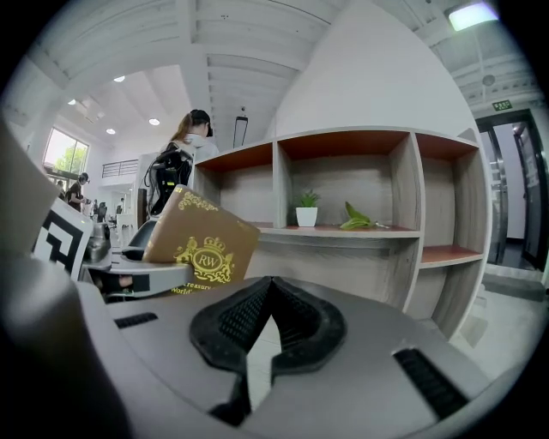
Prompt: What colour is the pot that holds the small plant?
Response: The pot is white.

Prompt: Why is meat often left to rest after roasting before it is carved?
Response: Resting lets the juices settle back through the meat so that fewer run out when it is cut.

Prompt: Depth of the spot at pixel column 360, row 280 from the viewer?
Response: 32.5 centimeters from the camera.

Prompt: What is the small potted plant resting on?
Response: A shelf of the shelving unit

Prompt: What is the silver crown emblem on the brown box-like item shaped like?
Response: The crown emblem is gold, not silver

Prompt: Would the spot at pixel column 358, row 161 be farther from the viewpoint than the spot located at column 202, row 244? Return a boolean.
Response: True

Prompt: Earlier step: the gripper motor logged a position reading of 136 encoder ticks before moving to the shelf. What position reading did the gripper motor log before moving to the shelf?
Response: The gripper motor logged a reading of 136 encoder ticks.

